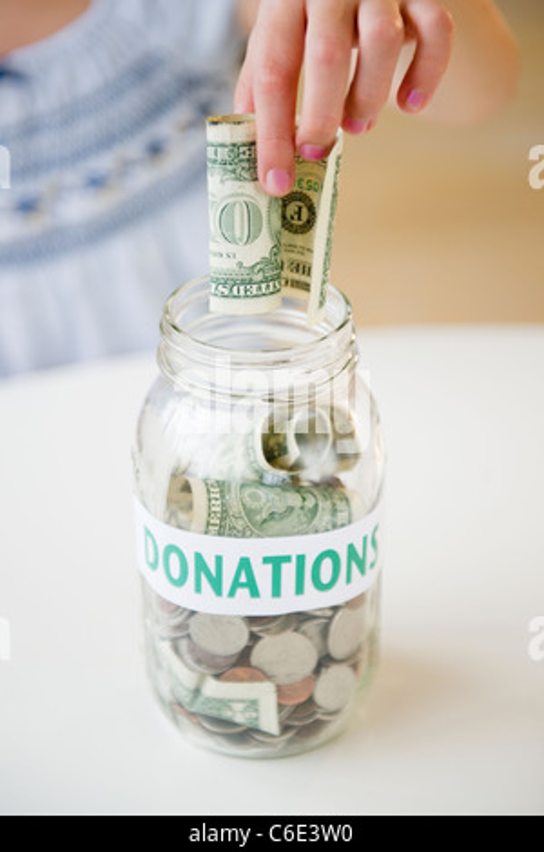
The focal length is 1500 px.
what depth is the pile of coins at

53.7 cm

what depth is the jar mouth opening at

61.8 cm

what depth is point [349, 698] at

56.1 cm

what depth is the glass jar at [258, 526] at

52.7 cm

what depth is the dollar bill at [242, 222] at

52.6 cm

